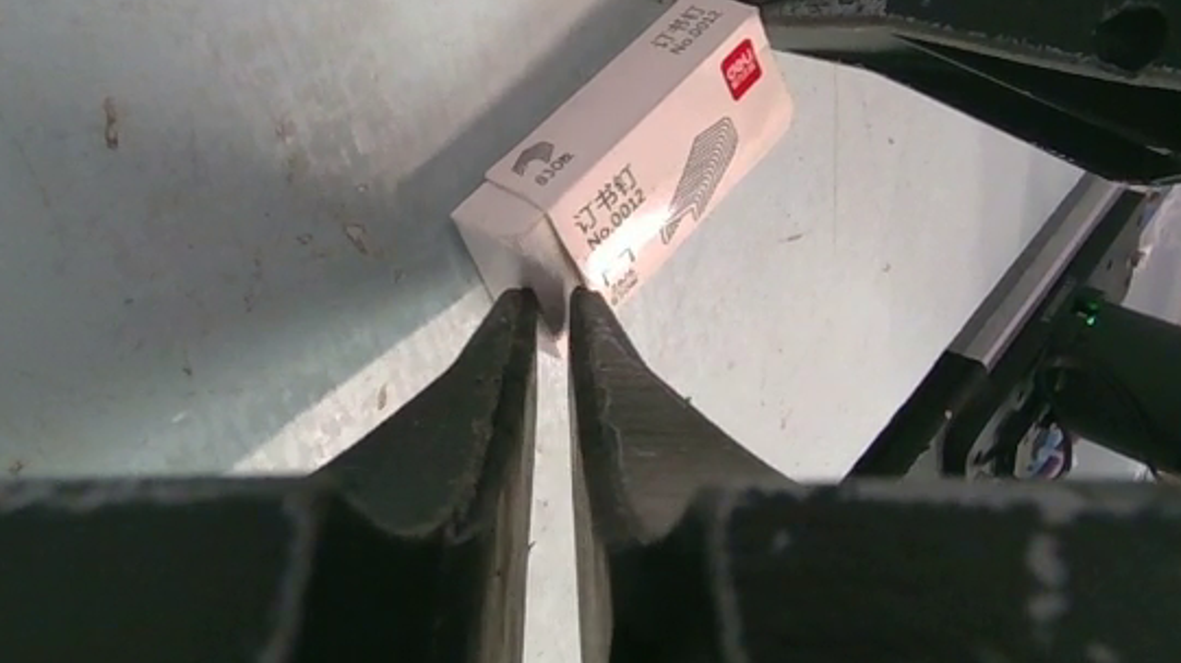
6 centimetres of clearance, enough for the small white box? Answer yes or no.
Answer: yes
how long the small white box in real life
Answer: 6.3 centimetres, roughly.
